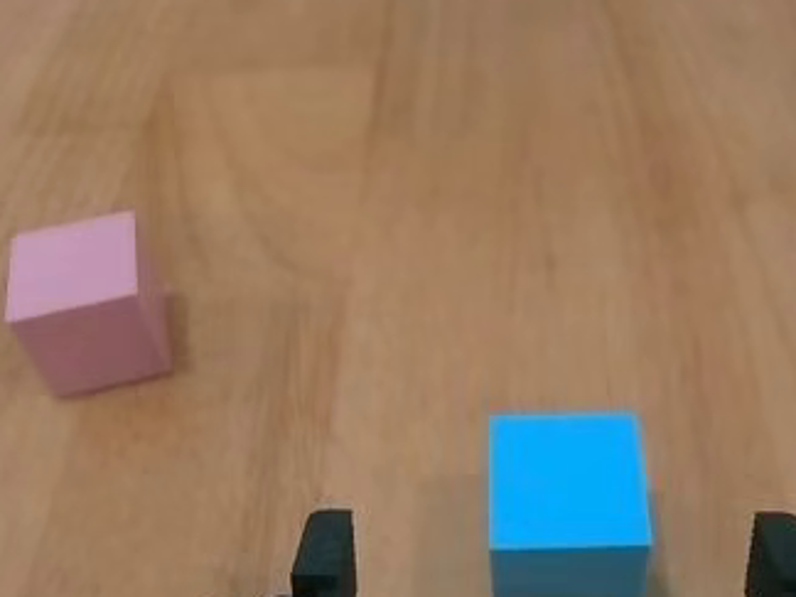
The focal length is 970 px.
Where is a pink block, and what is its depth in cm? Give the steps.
Pixel: (87, 300)
Endpoints: (66, 223), (103, 386)
Size in the image = sqrt((103 - 66)**2 + (386 - 223)**2) = 167 px
Actual size ~ 4.1 cm
Depth = focal length * actual size / size in the image = 970 * 4.1 / 167 = 23.8 cm
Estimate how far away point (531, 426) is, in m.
0.19
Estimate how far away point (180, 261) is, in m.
0.27
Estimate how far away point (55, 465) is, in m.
0.23
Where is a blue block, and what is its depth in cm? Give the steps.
Pixel: (568, 472)
Endpoints: (490, 515), (649, 515)
Size in the image = 649 - 490 = 159 px
Actual size ~ 2.9 cm
Depth = focal length * actual size / size in the image = 970 * 2.9 / 159 = 17.7 cm
